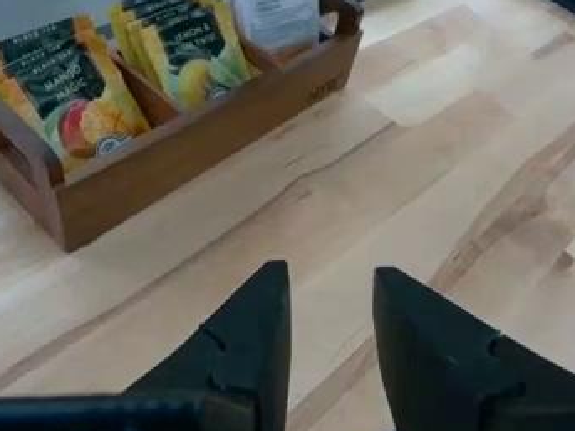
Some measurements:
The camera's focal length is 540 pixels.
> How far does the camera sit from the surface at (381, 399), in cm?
26.3 cm
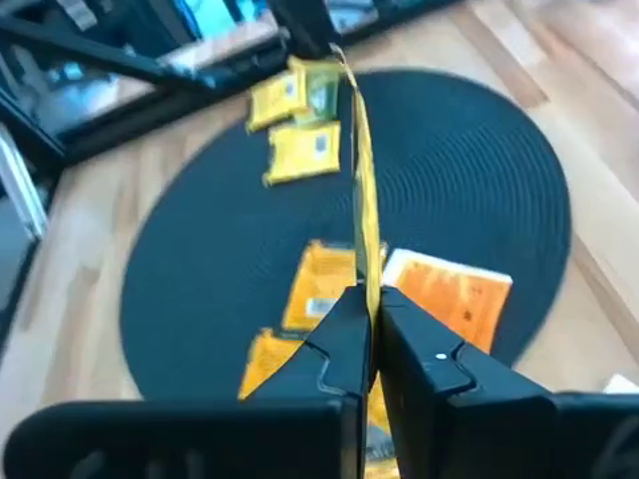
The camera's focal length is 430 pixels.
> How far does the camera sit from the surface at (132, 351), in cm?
35.7 cm
